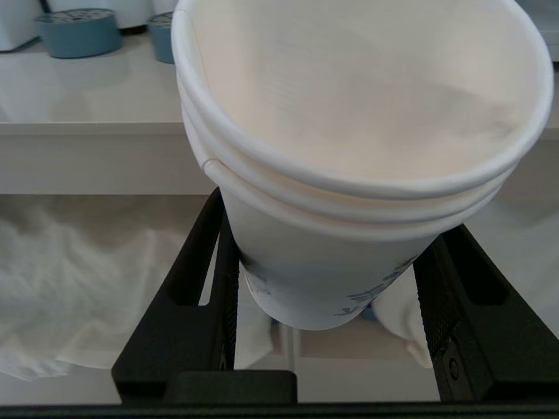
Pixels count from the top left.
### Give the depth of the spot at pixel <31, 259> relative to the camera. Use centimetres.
~75.6 centimetres

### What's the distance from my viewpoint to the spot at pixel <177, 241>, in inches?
~27.5 inches

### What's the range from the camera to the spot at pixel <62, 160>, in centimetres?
~46.7 centimetres

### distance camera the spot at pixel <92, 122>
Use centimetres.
~42.8 centimetres

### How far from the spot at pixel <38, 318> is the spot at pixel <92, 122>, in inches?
~22.4 inches

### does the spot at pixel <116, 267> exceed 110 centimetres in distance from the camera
no

